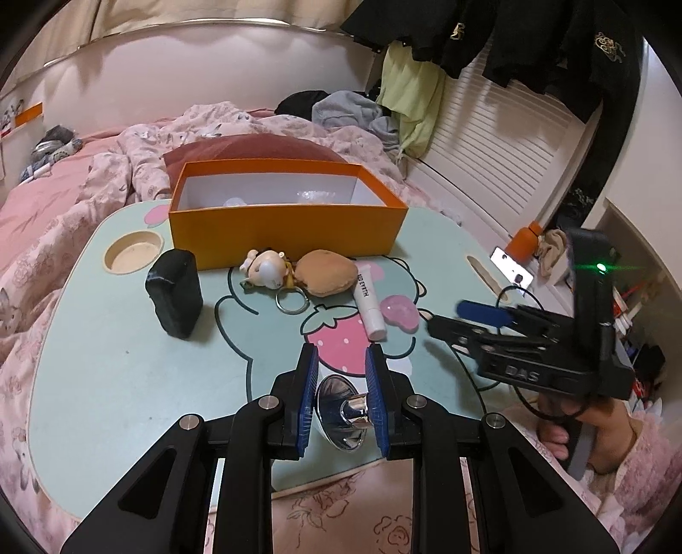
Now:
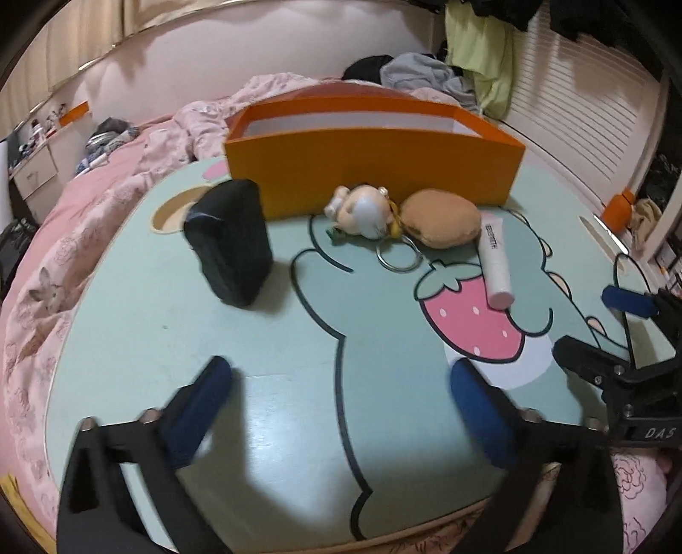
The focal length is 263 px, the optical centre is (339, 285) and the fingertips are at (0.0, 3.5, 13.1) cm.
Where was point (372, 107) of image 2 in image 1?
[287, 170]
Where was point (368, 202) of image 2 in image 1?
[269, 264]
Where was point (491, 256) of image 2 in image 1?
[363, 300]
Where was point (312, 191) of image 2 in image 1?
[231, 251]
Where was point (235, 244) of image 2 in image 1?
[181, 298]
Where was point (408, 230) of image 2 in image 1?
[299, 283]
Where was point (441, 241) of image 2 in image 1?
[321, 292]
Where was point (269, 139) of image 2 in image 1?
[201, 212]
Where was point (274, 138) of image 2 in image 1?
[204, 211]
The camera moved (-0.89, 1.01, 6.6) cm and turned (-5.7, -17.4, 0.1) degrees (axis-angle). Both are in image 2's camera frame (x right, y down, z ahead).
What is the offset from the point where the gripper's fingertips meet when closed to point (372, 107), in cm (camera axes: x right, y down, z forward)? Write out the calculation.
In image 1: (287, 170)
Lens distortion: too large to triangulate
Estimated depth ≈ 23.1 cm
Right of the camera ≈ 3.5 cm
Down from the camera ≈ -18.9 cm
Offset = (right, down, depth) − fingertips = (3.5, -18.9, 23.1) − (0.0, 3.5, 13.1) = (3.5, -22.4, 10.0) cm
Between the fingers? no
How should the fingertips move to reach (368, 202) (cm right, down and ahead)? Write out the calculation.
In image 1: (269, 264)
Lens distortion: too large to triangulate
Estimated depth ≈ 14.6 cm
Right of the camera ≈ 1.7 cm
Down from the camera ≈ -4.8 cm
Offset = (right, down, depth) − fingertips = (1.7, -4.8, 14.6) − (0.0, 3.5, 13.1) = (1.7, -8.3, 1.5) cm
Between the fingers? no
